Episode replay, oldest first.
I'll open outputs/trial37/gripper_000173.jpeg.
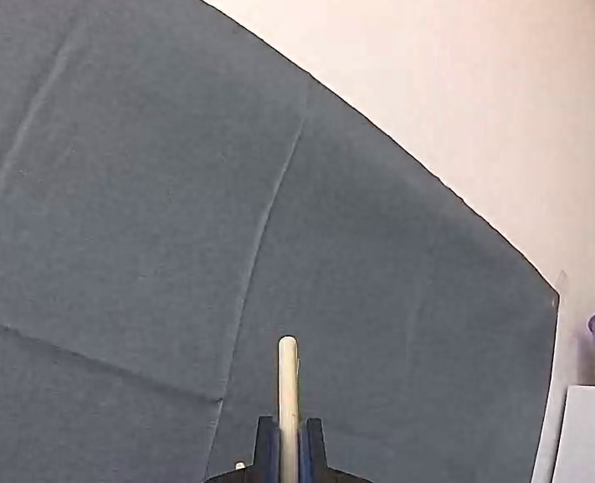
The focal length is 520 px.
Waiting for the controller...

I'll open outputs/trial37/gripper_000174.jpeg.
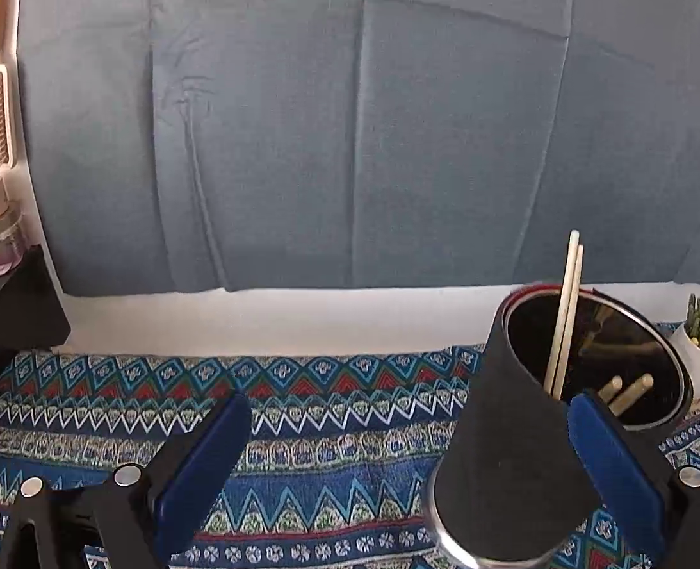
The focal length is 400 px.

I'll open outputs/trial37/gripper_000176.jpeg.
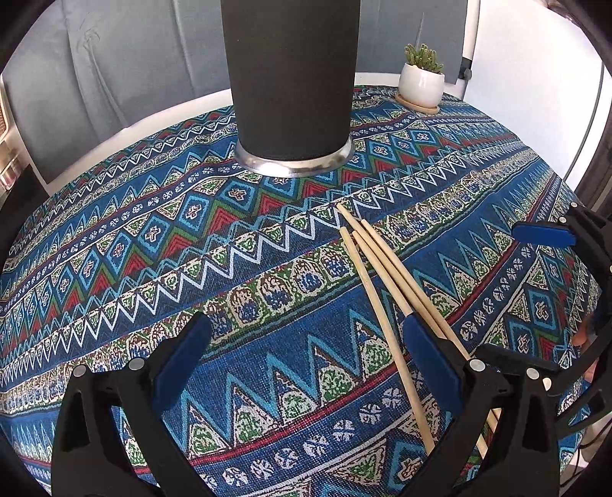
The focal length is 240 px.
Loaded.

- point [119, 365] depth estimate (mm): 93
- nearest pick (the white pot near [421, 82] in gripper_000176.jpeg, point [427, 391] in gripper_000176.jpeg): point [427, 391] in gripper_000176.jpeg
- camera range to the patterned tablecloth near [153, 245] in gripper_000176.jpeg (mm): 145
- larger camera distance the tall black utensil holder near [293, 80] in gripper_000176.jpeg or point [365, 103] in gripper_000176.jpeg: point [365, 103] in gripper_000176.jpeg
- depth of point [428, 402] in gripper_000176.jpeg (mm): 87
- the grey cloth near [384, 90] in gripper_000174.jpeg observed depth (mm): 325
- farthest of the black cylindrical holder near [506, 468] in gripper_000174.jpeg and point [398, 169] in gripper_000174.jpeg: point [398, 169] in gripper_000174.jpeg
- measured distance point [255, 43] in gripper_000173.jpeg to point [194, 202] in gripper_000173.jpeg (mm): 163
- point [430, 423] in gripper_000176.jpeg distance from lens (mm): 81
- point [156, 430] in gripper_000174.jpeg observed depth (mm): 281
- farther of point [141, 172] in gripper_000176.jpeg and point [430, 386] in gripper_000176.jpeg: point [141, 172] in gripper_000176.jpeg
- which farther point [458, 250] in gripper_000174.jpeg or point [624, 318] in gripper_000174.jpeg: point [458, 250] in gripper_000174.jpeg
